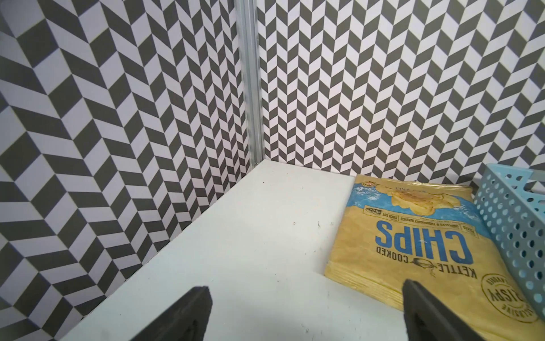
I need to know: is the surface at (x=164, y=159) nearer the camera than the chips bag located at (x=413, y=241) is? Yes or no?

No.

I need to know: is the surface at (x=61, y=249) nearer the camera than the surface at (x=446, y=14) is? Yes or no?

Yes.

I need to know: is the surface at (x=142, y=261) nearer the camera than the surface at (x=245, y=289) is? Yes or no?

No.

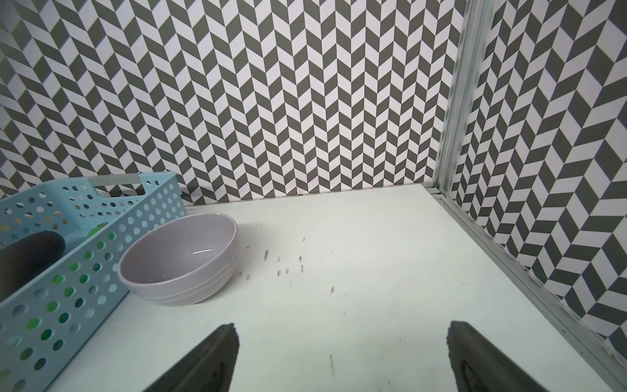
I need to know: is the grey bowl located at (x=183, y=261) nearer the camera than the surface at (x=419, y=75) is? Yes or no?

Yes.

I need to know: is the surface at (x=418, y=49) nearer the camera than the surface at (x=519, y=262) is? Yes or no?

No.

